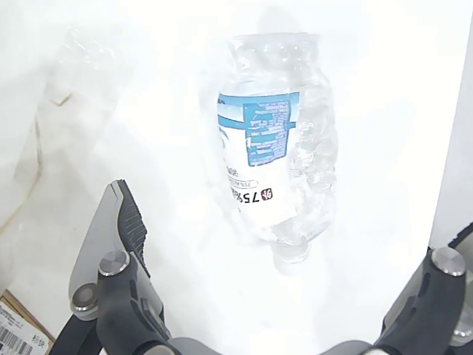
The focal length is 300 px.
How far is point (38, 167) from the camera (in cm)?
24.0
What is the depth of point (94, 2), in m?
0.19
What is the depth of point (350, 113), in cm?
23.4
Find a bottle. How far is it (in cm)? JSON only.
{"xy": [276, 121], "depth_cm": 17.5}
